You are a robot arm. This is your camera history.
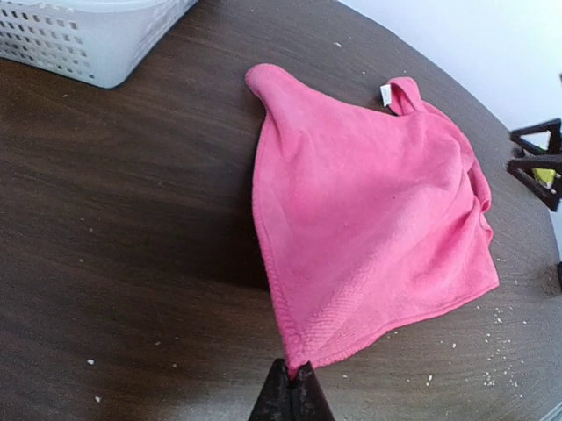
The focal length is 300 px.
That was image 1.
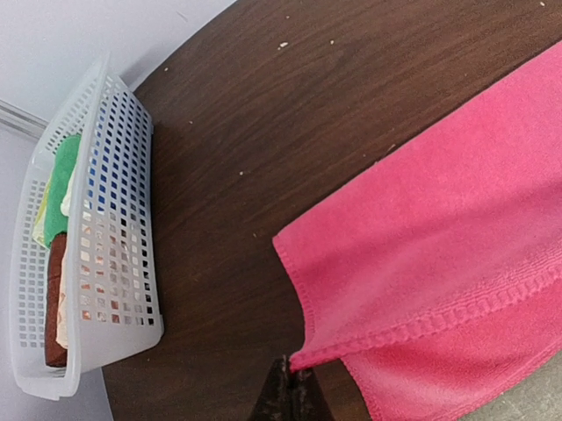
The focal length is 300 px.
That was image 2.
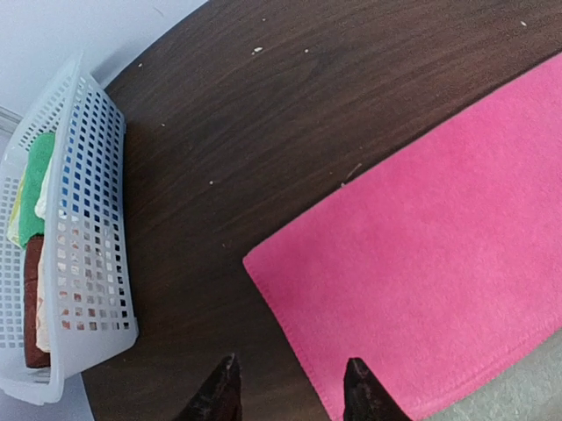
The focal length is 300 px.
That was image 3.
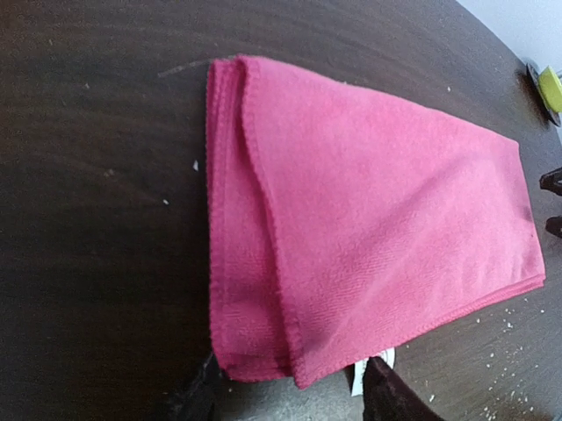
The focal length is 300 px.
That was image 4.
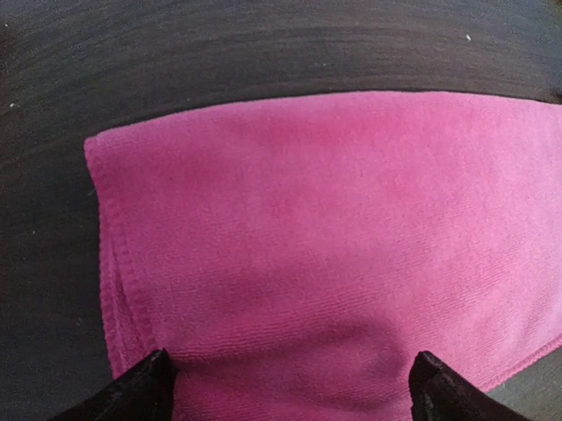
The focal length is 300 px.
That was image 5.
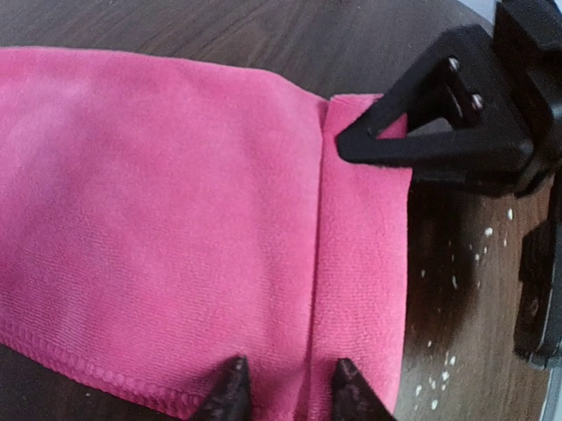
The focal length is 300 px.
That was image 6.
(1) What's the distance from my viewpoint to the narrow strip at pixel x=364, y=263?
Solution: 10.1 cm
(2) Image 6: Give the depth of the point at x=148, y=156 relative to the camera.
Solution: 10.8 cm
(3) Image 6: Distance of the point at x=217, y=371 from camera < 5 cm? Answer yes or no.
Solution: no
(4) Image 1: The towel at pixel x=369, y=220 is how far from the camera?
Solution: 20.7 cm
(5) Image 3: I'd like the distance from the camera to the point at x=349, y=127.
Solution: 20.3 cm
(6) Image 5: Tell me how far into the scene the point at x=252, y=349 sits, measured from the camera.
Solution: 9.4 cm
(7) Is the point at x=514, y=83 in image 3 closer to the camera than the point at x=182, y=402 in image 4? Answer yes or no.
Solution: no
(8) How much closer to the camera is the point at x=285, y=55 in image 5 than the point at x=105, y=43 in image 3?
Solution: 19.0 cm
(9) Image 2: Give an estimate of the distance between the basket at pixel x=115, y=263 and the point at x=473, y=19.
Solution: 34.9 cm
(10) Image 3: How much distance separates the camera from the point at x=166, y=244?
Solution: 24.8 cm
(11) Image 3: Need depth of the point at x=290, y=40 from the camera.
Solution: 24.5 cm
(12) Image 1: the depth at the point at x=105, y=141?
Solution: 17.6 cm
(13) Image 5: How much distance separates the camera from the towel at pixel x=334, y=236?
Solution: 10.5 cm
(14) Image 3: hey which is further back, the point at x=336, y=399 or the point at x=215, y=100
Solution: the point at x=215, y=100
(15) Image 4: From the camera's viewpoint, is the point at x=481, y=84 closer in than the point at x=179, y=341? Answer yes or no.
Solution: no
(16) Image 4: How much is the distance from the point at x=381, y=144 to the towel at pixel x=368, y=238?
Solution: 5.5 cm
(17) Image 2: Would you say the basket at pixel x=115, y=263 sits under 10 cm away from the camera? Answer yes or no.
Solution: no
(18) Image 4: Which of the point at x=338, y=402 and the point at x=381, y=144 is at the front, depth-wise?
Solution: the point at x=338, y=402
